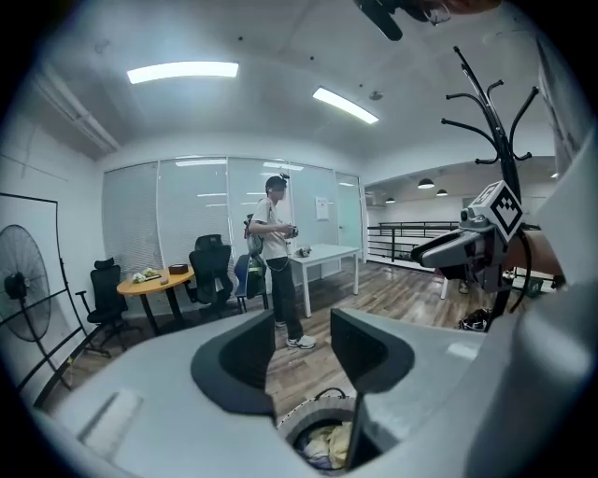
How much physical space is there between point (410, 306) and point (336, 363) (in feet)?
4.108

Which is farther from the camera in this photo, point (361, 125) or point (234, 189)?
point (361, 125)

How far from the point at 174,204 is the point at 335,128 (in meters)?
3.346

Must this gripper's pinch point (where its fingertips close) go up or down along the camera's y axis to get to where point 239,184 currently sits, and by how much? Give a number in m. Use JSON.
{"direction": "up", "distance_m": 0.946}

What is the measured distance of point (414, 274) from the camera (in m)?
2.278

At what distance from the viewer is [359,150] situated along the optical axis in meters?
3.126

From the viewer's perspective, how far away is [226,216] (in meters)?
1.961

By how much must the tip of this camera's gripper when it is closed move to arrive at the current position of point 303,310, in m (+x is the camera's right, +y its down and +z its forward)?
(0.030, 0.882, 1.674)

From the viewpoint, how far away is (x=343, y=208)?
10.117 feet

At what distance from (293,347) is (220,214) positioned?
1.972 meters

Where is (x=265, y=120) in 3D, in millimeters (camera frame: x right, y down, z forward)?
(-615, -2152, 2018)

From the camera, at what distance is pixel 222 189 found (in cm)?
190.3

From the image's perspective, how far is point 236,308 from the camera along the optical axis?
188.1cm

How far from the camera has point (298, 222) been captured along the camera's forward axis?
99.60 inches

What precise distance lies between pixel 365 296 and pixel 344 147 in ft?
10.653

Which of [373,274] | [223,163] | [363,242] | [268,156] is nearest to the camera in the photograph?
[223,163]

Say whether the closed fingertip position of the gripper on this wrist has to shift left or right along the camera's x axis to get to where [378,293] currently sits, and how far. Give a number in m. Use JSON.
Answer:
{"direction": "right", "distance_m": 1.201}

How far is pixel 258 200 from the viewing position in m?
2.174

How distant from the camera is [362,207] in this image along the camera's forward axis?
3.338 metres

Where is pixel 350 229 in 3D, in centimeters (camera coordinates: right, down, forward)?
(120.7, -28.8, 324.8)

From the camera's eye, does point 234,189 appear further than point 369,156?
No

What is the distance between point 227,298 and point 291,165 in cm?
237.5

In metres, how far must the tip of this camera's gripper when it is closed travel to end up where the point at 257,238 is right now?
1.181

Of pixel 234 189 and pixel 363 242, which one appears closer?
pixel 234 189

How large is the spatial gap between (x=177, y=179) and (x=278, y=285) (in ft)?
6.799

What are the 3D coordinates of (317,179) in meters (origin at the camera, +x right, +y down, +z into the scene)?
(0.335, -1.229, 2.659)

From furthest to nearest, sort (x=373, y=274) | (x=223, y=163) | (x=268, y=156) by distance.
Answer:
(x=373, y=274)
(x=268, y=156)
(x=223, y=163)
